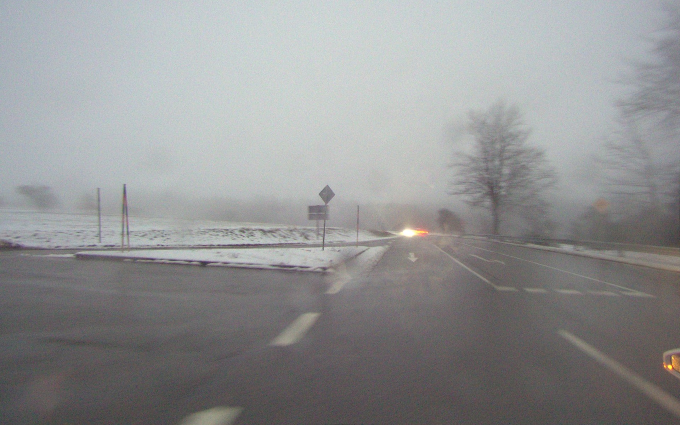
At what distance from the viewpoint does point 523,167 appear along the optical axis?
35.9 metres

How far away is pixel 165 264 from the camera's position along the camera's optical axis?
11041 millimetres

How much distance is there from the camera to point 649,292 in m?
7.56

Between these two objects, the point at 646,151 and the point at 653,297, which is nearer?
the point at 653,297

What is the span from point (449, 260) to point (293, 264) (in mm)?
6554

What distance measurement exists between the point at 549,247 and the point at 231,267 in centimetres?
1925

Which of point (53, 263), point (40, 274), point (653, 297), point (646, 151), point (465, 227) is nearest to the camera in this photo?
point (653, 297)

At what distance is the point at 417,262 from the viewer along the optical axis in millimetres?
12724

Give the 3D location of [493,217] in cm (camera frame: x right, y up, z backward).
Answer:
(1823, -35, -4220)

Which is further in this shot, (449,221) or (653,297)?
(449,221)

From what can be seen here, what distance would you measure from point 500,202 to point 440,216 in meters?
19.6

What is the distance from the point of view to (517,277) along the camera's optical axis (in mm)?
9278

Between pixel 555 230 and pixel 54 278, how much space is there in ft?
85.9

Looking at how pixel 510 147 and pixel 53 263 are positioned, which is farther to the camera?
pixel 510 147

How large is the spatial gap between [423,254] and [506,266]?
4.32m

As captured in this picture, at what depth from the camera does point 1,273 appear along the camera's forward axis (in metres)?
8.52

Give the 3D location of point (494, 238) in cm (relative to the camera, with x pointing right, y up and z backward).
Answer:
(1487, -217, -3404)

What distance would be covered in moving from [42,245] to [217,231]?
9.74 meters

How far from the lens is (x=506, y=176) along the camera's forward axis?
36663 mm

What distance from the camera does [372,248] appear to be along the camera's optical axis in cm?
1822

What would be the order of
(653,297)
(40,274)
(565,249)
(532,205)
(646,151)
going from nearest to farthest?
1. (653,297)
2. (40,274)
3. (565,249)
4. (646,151)
5. (532,205)

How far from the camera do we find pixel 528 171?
125ft

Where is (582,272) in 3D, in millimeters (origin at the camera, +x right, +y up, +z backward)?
(7149, -1650, -10402)
